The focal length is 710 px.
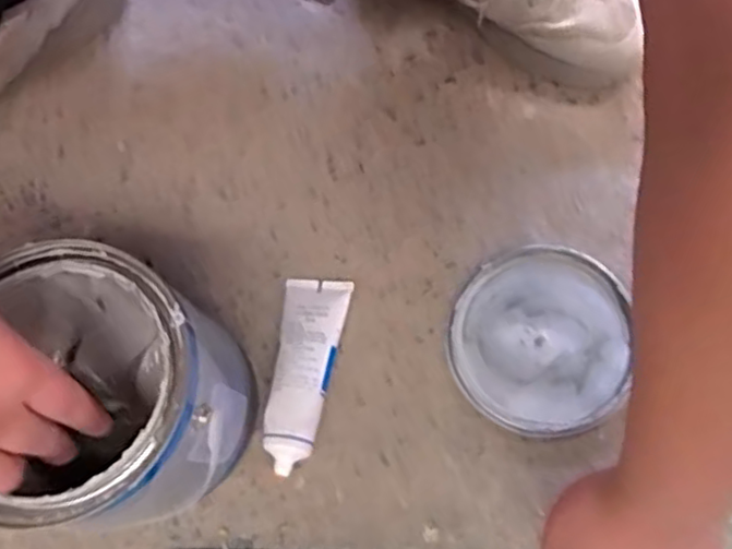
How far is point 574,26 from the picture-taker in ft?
1.832

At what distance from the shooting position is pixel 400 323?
21.91 inches

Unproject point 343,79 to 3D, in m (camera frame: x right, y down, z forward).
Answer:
(-0.019, -0.167, 0.614)

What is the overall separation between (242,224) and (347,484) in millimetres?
223

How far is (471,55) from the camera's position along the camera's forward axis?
613 mm

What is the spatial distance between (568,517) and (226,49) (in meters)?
0.471

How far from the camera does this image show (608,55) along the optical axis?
575 millimetres

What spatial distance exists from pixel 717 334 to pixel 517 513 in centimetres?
31.6

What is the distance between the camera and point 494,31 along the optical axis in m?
0.607

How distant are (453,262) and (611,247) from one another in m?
0.126

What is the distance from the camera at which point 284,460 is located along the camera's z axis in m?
0.506

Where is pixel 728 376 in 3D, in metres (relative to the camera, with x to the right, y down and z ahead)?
(0.126, 0.035, 0.241)

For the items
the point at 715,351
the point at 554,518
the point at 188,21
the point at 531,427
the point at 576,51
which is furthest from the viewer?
the point at 188,21

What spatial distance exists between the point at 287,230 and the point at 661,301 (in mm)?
376

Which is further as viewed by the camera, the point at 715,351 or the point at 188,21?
the point at 188,21

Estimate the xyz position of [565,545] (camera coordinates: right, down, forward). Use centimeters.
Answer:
(11.2, 15.2, 39.5)

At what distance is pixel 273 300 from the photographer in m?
0.572

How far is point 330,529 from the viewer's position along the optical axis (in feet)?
1.699

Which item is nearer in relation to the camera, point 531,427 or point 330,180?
point 531,427

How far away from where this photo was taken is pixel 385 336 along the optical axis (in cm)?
55.4

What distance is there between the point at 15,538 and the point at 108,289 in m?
0.203

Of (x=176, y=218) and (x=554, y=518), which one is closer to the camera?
(x=554, y=518)

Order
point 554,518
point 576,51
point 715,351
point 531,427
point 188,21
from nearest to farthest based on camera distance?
point 715,351 → point 554,518 → point 531,427 → point 576,51 → point 188,21
